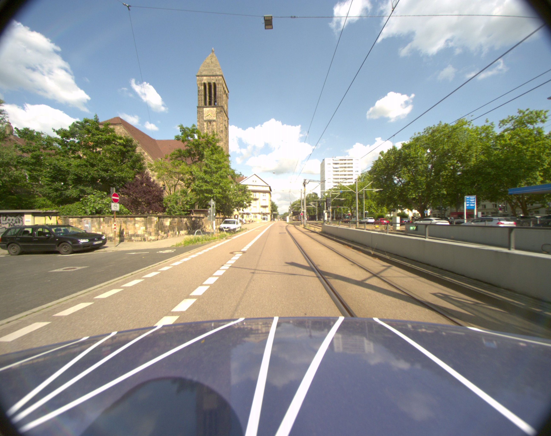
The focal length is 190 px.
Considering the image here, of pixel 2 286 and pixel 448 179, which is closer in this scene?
pixel 2 286

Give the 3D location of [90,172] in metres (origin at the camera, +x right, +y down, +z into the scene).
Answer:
(-16.04, -4.12, 16.69)

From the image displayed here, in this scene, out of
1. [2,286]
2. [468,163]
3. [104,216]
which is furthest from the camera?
[468,163]

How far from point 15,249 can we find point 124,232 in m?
4.52

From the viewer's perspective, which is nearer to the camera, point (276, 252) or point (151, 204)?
point (276, 252)

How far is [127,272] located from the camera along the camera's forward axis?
650 cm

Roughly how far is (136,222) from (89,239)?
3.31m

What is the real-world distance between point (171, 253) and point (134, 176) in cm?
1912

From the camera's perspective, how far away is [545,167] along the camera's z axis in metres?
38.5

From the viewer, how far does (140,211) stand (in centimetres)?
1906

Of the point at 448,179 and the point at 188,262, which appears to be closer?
the point at 188,262

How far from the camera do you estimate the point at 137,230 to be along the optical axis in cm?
1332

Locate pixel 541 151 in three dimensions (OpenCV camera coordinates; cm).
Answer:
(4849, -1247, 3535)

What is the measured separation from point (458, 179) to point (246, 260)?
54394 mm

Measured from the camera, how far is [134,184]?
62.3ft

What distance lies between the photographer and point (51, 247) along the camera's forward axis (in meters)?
9.42

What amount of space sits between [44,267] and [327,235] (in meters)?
15.9

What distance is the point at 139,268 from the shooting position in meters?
6.99

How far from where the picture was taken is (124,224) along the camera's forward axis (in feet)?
43.7

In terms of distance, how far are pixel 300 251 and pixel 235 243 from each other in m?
5.51

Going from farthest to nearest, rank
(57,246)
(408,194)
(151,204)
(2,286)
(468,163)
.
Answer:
(408,194), (468,163), (151,204), (57,246), (2,286)

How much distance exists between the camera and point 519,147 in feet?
111

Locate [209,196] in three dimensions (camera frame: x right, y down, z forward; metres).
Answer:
(-5.39, -1.92, 15.59)
